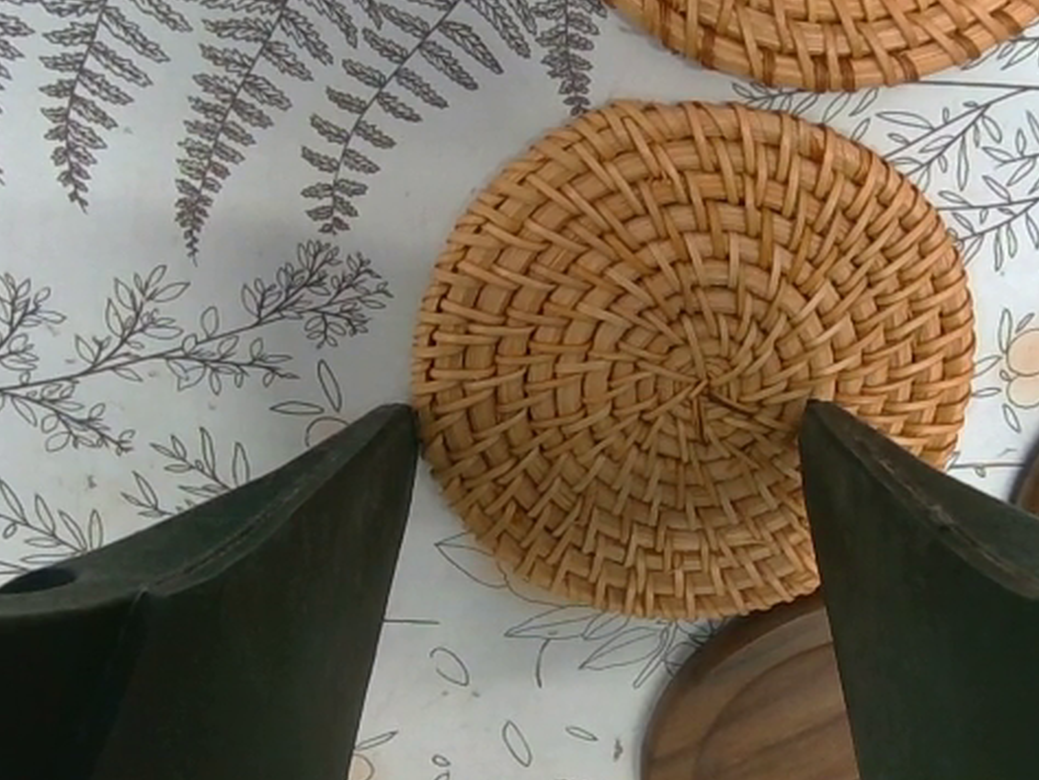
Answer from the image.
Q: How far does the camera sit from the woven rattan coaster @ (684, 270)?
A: 5.6 inches
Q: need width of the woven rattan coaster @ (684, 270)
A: 3.8 inches
